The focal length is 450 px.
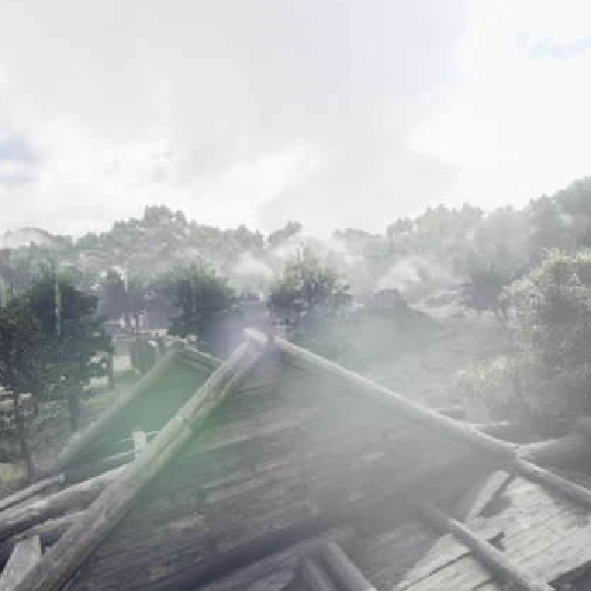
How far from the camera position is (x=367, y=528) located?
6876 mm

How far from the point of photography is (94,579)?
5.68 m

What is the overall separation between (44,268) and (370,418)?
31068mm

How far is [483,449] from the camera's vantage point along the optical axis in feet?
26.2

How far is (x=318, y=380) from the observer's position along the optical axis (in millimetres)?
7004

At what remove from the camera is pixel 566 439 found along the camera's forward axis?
905 centimetres

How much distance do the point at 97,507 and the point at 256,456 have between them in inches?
83.6

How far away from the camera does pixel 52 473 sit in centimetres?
1341

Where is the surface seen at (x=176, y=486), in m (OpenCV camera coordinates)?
(-1.60, 2.60, 6.12)

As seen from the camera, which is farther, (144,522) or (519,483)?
(519,483)

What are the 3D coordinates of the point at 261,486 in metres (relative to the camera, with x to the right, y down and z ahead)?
(-0.49, 2.79, 6.53)

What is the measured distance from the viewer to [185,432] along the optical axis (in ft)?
20.0

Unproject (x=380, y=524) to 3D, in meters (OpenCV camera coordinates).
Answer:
(1.33, 3.58, 6.96)

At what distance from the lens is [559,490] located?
7346mm

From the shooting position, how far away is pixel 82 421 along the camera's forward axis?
34.4 metres

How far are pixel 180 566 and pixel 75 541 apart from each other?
4.63 feet

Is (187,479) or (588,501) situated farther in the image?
(588,501)

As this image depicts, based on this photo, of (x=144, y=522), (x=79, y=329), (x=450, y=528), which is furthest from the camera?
(x=79, y=329)

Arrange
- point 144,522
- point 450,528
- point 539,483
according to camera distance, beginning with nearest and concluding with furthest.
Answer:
point 144,522 < point 450,528 < point 539,483

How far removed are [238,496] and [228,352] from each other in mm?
37019

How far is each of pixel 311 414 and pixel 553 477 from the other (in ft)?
14.4

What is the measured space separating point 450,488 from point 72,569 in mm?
5734
